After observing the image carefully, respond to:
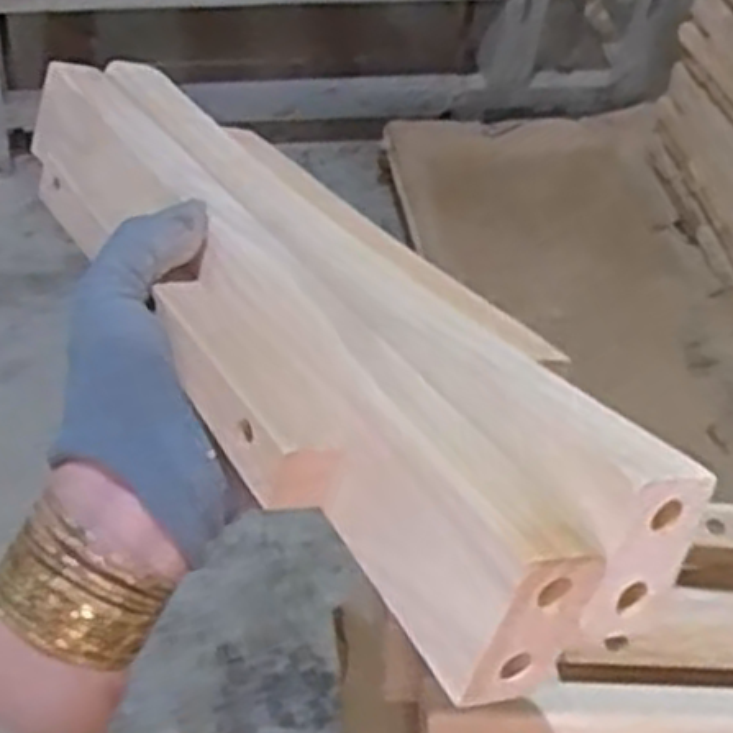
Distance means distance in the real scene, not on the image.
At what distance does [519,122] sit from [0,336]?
1082 millimetres

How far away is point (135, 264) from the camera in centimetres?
39.8

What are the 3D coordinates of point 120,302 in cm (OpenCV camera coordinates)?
(-8.5, -2.2, 38.9)

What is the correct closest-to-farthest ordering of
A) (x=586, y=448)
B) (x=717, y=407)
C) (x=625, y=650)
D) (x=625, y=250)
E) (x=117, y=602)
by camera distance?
1. (x=586, y=448)
2. (x=117, y=602)
3. (x=625, y=650)
4. (x=717, y=407)
5. (x=625, y=250)

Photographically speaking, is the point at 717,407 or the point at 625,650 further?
the point at 717,407

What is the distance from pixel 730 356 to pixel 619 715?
1.47 meters

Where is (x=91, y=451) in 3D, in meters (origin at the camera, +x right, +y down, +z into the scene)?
(-0.090, 0.028, 0.370)

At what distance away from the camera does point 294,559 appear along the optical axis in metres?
1.68

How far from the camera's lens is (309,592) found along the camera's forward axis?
1650 millimetres

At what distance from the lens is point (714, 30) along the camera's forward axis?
1.96 meters

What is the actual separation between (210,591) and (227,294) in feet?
4.24

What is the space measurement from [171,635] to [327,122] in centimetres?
110.3

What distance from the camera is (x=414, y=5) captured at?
2.16 m

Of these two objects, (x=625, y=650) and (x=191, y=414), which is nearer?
(x=191, y=414)

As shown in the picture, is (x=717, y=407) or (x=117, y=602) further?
(x=717, y=407)

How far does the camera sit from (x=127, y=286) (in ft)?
1.30

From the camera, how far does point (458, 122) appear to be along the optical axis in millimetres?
2293

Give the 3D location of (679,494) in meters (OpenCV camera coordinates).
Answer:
(0.077, 0.031, 0.303)

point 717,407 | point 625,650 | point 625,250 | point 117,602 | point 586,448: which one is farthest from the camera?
point 625,250

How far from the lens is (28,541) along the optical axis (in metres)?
0.37

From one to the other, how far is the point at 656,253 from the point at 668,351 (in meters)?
0.22

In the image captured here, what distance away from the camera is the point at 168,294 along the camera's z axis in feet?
1.33
